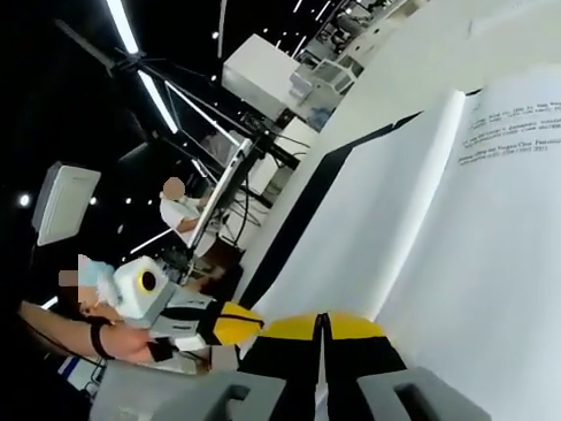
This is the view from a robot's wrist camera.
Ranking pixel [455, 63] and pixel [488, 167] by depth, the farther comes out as pixel [455, 63].
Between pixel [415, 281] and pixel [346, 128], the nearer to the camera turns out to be pixel [415, 281].
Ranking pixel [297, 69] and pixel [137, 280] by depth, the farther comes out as pixel [297, 69].
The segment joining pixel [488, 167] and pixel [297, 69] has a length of 154.8 inches.
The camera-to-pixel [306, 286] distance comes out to 7.8 inches.
